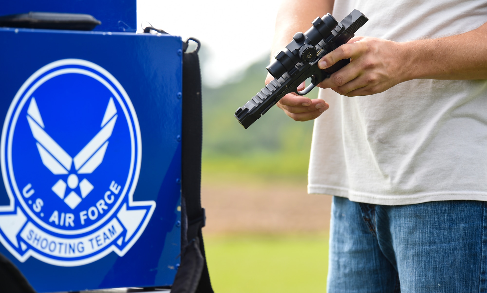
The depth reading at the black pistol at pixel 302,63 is 907 mm.
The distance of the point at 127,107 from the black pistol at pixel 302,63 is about 240 mm.
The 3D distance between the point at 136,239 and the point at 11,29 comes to 316 mm.
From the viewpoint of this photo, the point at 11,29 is 864 mm away.
